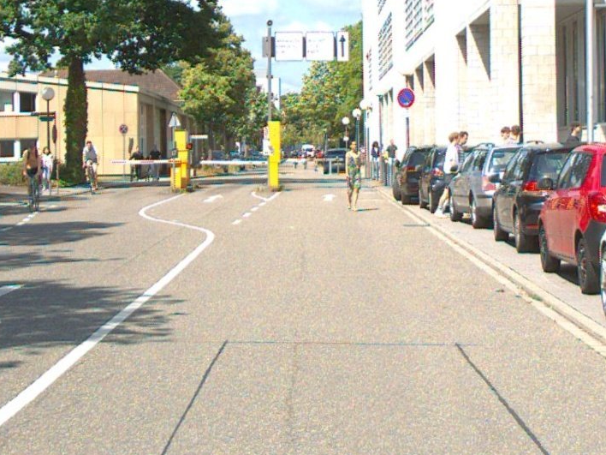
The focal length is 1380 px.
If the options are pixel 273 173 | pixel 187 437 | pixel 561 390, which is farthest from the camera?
pixel 273 173

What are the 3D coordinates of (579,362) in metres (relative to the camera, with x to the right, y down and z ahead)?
(2.06, 0.95, 10.43)

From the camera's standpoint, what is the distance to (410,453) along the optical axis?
7336 mm

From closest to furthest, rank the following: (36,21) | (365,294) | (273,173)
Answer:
(365,294)
(273,173)
(36,21)

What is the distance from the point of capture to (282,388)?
9.31 meters

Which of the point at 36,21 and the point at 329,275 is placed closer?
the point at 329,275

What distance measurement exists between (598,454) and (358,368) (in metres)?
2.94

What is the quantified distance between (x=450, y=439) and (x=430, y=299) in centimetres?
684

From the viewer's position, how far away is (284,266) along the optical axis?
61.1 feet

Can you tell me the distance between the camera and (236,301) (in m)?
14.4

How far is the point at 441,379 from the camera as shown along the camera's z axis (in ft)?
31.0

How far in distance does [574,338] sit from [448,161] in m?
18.0

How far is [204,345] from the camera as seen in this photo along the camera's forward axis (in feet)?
36.7

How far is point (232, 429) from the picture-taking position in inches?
308

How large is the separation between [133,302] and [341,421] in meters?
6.40

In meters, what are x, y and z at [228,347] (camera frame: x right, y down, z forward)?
(-0.60, 0.91, 11.13)

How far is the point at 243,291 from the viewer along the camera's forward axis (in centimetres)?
1535

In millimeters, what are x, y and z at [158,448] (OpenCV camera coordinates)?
(-771, 1116, 7431)

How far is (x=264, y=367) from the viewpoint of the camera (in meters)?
10.1

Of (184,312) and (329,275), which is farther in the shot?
(329,275)

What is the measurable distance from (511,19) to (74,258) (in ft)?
58.9

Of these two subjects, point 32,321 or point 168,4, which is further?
point 168,4

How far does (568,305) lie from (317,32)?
3777 centimetres
